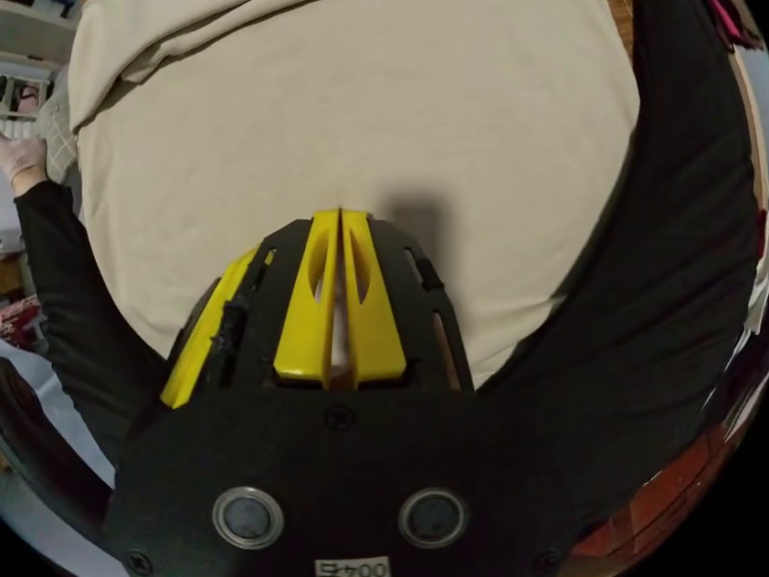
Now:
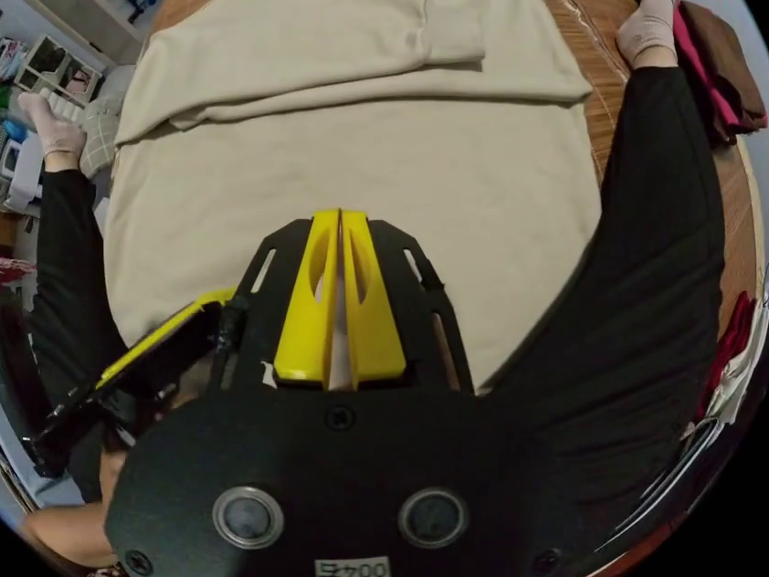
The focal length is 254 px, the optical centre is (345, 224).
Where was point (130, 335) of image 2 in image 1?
[154, 336]
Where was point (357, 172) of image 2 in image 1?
[374, 66]
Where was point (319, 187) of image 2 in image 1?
[329, 94]
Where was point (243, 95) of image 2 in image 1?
[204, 13]
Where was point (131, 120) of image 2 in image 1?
[80, 97]
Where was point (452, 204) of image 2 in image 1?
[496, 91]
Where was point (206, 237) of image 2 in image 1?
[201, 195]
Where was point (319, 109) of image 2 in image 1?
[305, 4]
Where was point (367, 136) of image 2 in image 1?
[376, 23]
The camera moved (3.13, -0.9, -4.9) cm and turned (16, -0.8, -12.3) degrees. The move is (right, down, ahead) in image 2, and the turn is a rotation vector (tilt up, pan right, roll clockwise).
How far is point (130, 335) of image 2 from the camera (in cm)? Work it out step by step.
In image 1: (154, 336)
Lens distortion: too large to triangulate
Estimated depth ≈ 25.3 cm
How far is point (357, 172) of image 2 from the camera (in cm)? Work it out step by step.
In image 1: (374, 66)
Lens distortion: too large to triangulate
Estimated depth ≈ 23.9 cm
